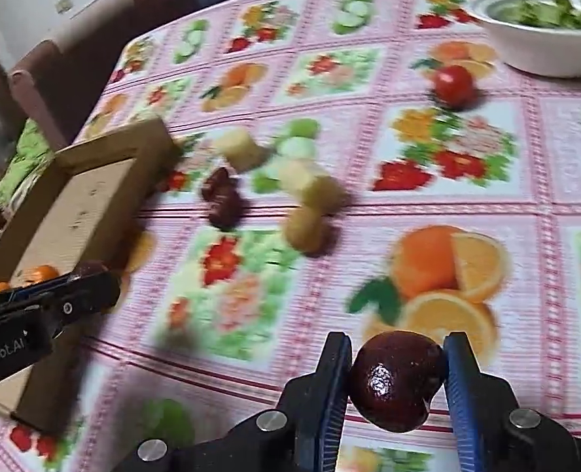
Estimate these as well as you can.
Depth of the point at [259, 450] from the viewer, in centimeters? It's about 6.8 cm away.
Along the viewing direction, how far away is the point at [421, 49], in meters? Its depth is about 0.352 m.
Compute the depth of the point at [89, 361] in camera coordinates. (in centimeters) Somewhere near 25.5 cm.
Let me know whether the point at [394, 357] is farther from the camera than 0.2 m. no
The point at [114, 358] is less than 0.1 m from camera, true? no
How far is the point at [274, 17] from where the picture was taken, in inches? 18.7 in, roughly.
